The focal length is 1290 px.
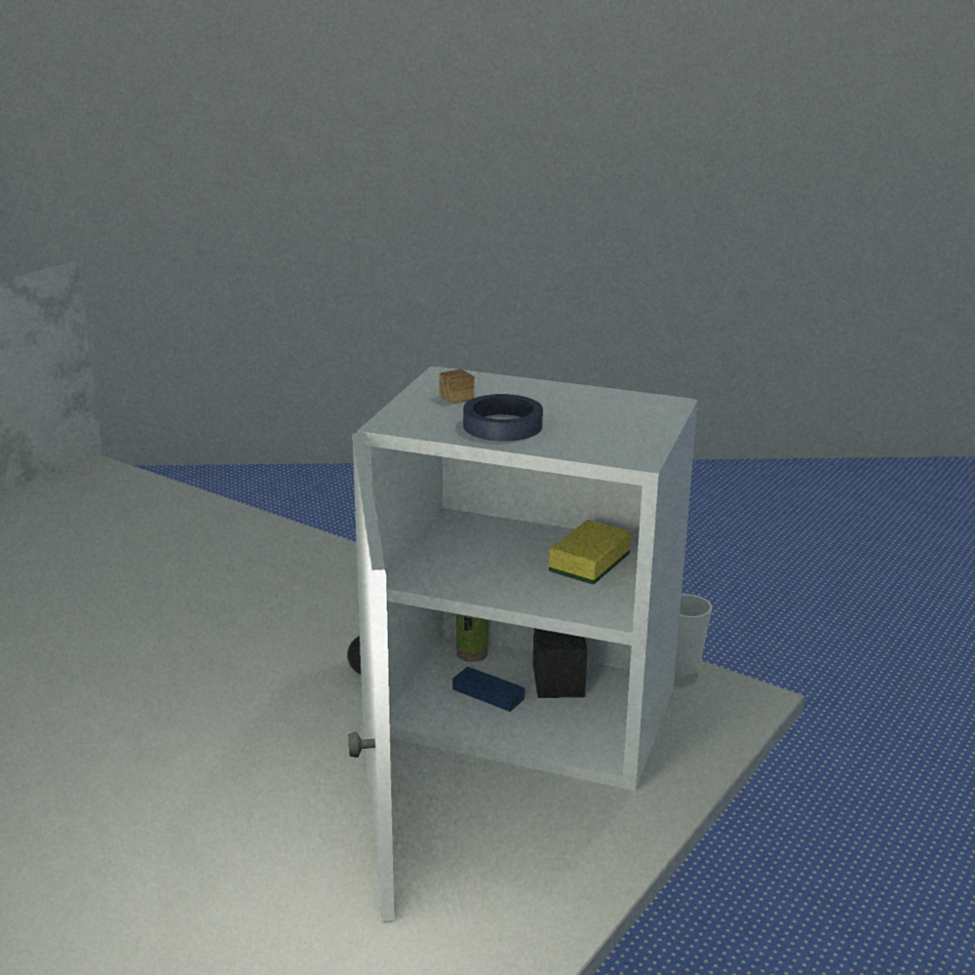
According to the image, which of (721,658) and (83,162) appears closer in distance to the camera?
(721,658)

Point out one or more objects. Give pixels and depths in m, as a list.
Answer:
- block (456, 386): 1.673 m
- cup (691, 633): 1.886 m

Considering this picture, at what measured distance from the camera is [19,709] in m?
1.83

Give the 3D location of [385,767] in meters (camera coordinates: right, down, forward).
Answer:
(-0.108, 0.297, 1.369)

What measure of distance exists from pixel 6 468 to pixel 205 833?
3.757 feet

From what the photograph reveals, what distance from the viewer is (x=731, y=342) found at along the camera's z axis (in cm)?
419.5

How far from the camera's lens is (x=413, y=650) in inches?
73.43

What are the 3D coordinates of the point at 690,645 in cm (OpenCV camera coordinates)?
(29.9, 23.3, 189.8)

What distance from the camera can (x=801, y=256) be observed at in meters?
4.09

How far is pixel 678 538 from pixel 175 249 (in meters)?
2.69

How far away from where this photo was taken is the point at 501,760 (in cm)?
172.8

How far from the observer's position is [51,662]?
6.361 feet

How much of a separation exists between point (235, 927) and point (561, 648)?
0.59 m

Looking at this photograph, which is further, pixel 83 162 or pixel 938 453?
pixel 938 453

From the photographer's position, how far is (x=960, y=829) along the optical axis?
8.704 feet

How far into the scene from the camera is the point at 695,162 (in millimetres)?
3944

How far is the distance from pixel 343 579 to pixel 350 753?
82.1 cm

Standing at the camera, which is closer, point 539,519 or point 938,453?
point 539,519
